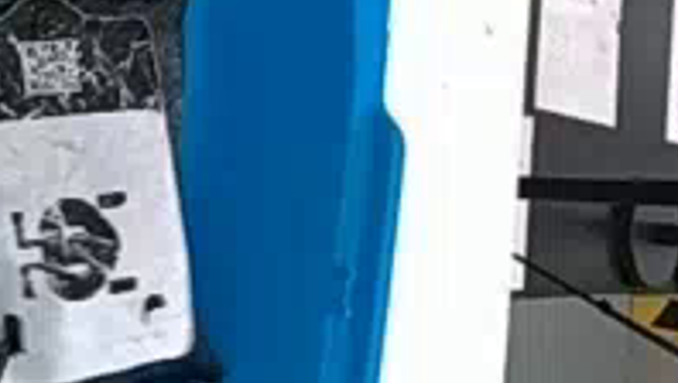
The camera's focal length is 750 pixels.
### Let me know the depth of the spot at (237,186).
about 0.232 m

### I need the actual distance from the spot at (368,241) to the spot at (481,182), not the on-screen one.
about 0.171 m

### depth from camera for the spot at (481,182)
about 0.373 m

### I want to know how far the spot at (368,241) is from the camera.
about 0.214 m

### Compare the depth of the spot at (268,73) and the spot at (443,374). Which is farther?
the spot at (443,374)

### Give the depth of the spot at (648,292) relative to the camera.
about 2.294 m

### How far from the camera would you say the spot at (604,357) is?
about 2.080 m

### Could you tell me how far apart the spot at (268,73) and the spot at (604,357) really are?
about 2.042 m

